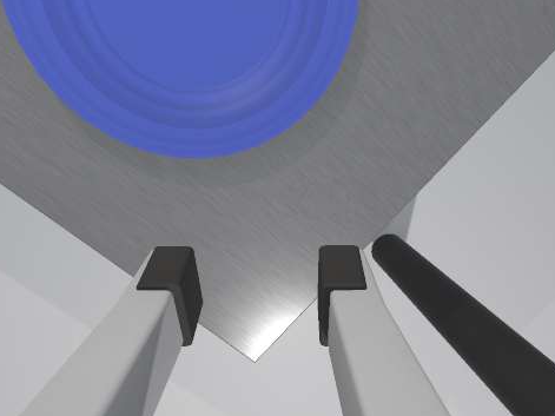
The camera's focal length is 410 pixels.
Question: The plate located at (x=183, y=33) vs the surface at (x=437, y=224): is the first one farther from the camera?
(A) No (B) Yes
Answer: (A)

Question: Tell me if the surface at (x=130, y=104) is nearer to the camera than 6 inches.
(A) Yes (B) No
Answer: (B)

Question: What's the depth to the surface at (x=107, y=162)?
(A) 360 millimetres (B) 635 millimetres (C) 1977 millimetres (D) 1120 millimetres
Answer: (A)

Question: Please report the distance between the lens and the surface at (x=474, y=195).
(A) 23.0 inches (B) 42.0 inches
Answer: (B)

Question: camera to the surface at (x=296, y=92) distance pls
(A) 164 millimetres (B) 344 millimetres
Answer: (B)

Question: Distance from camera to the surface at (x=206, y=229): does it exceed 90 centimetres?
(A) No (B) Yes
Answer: (A)

